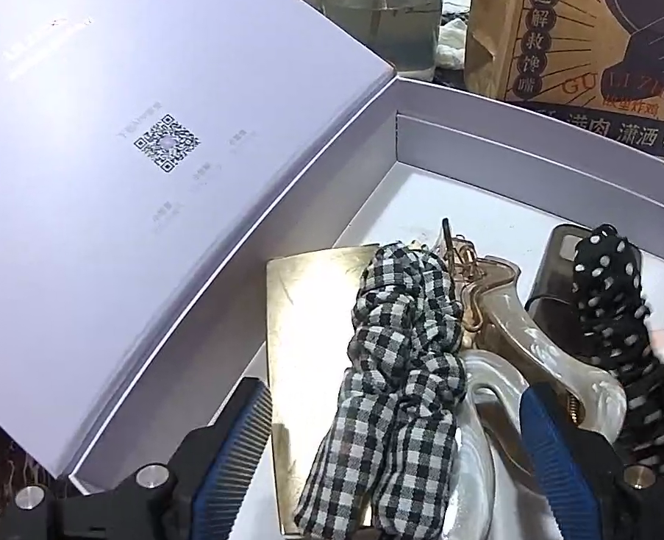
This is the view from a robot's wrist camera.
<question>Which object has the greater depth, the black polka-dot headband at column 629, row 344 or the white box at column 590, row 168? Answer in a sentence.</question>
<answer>For the black polka-dot headband at column 629, row 344 versus the white box at column 590, row 168, the deeper object is the white box.</answer>
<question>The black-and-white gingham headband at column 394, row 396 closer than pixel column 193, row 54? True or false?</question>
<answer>true</answer>
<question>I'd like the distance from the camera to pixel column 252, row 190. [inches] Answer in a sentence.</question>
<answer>Measured from the camera, pixel column 252, row 190 is 6.3 in away.</answer>
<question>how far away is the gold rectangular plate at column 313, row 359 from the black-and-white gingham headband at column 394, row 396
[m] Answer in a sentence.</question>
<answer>The Euclidean distance from the black-and-white gingham headband at column 394, row 396 to the gold rectangular plate at column 313, row 359 measures 0.037 m.</answer>
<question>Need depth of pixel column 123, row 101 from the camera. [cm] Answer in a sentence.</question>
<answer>In camera coordinates, pixel column 123, row 101 has a depth of 15.1 cm.</answer>
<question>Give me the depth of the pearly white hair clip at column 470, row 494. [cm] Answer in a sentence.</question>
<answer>The pearly white hair clip at column 470, row 494 is at a depth of 11.1 cm.</answer>
